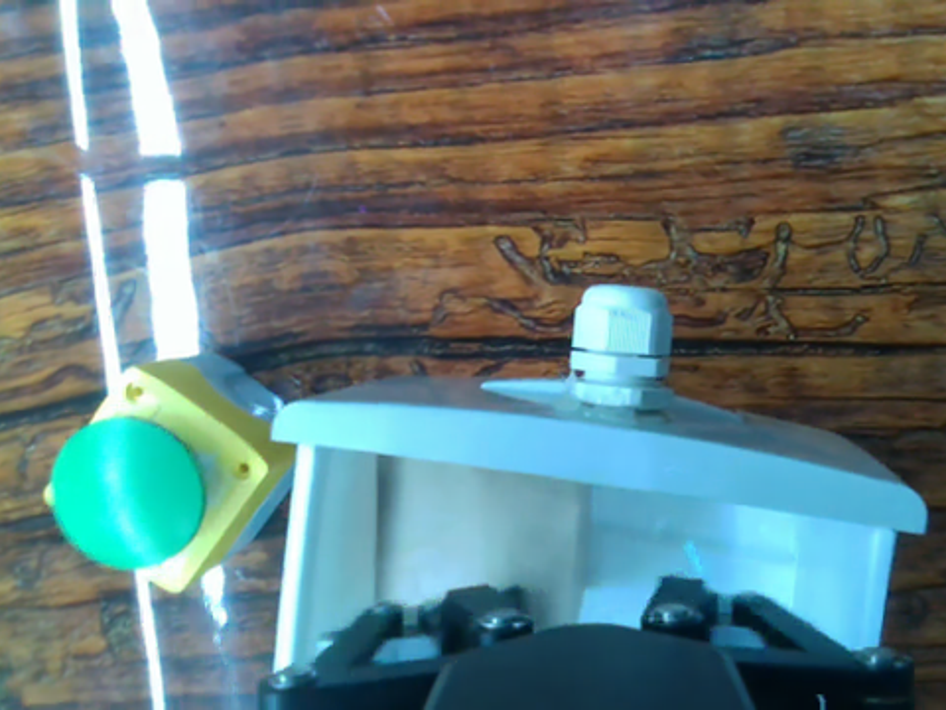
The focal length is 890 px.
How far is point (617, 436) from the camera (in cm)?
22.5
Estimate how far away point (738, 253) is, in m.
0.408
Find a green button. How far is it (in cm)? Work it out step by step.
Pixel: (129, 490)
Edge pixels: (54, 494), (203, 494)
Size in pixels = 203 - 54 = 149 px
Physical size ≈ 5.4 cm
Depth = focal length * physical size / size in pixels = 890 * 5.4 / 149 = 32.3 cm
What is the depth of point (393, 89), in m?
0.410
